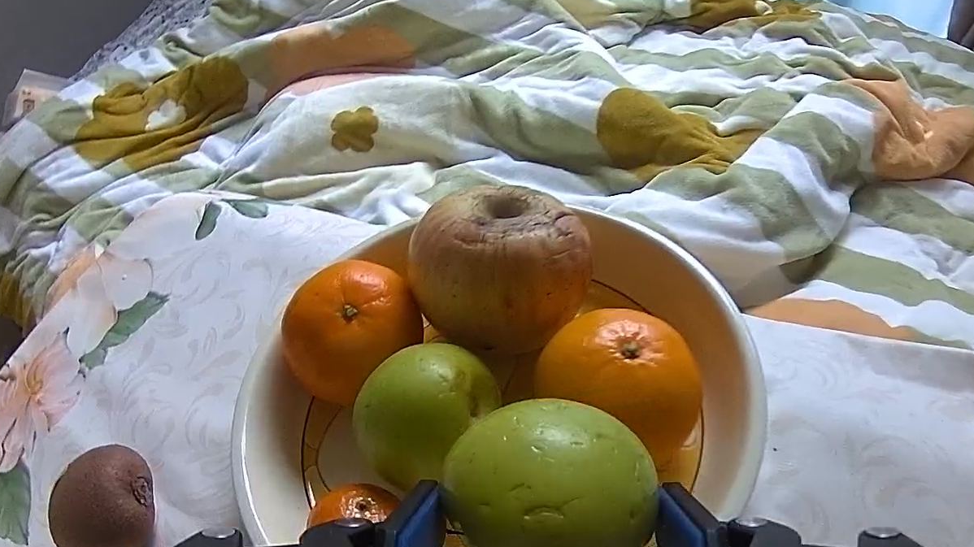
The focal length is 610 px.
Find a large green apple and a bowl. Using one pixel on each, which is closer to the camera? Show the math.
Large green apple: pixel (548, 490), depth ≈ 11.4 cm
Bowl: pixel (291, 442), depth ≈ 22.5 cm
Compare the depths: 11.4 < 22.5
Closer: large green apple
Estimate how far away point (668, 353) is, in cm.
19.3
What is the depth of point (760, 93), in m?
0.673
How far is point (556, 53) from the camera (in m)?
0.720
